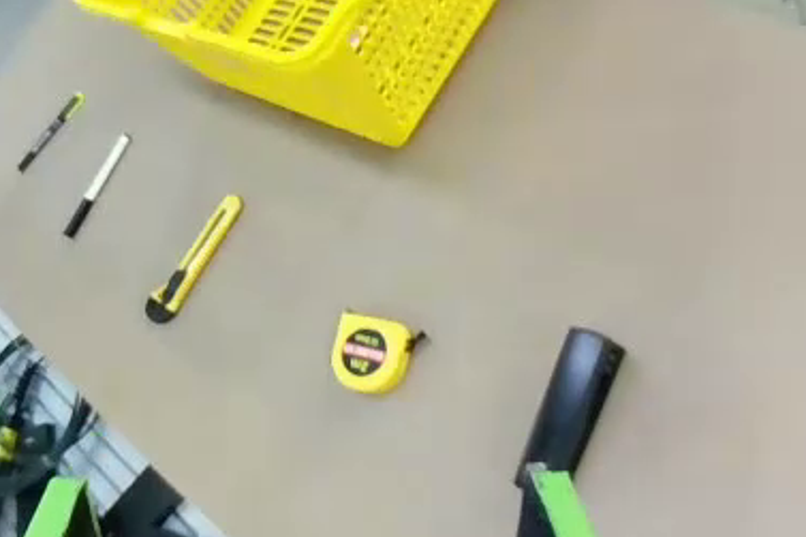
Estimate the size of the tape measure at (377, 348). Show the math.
Real span ≈ 5.7 cm
Edges: (367, 393), (385, 320)
Apparent span = sqrt((385 - 367)^2 + (393 - 320)^2) = 75 px
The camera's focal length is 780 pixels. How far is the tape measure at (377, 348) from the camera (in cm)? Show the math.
Depth = focal length * real span / apparent span = 780 * 5.7 / 75 = 59.3 cm
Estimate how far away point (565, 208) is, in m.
0.579
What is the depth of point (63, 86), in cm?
101.1
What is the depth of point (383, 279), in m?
0.637
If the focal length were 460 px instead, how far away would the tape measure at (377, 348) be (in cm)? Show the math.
Depth = focal length * real span / apparent span = 460 * 5.7 / 75 = 35.0 cm
